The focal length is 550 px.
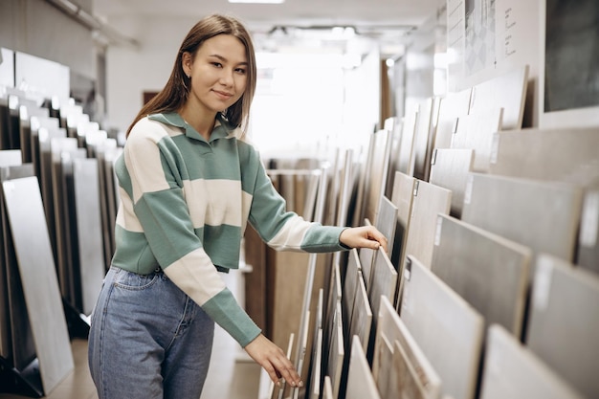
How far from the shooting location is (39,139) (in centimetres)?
340

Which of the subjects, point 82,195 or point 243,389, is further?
point 82,195

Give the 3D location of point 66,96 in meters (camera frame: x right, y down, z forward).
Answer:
(-2.36, -1.05, 5.58)

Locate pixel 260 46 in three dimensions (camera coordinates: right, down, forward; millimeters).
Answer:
(-661, -2613, 9406)

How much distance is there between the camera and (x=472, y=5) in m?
1.81

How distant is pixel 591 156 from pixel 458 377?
1.33 feet

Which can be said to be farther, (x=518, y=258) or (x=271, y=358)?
(x=271, y=358)

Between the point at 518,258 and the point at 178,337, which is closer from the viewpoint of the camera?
the point at 518,258

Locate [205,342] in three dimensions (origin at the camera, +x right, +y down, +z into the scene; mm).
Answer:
(-273, 414, 1599)

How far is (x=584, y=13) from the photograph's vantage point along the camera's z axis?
1054 millimetres

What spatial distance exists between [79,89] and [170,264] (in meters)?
5.56

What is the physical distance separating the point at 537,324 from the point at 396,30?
9.03 meters

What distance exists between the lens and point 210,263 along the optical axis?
1.33 metres

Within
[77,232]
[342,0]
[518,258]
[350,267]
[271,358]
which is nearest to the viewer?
[518,258]

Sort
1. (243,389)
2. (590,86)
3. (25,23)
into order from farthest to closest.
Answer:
(25,23) > (243,389) > (590,86)

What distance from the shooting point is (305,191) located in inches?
136

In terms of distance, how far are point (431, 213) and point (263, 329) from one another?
2210 mm

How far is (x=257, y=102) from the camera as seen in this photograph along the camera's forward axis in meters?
9.88

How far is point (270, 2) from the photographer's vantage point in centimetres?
702

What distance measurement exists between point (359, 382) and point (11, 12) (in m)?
4.60

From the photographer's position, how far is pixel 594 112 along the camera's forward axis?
1030 millimetres

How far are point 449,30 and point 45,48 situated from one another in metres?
4.30

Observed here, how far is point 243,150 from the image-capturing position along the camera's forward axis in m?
1.63
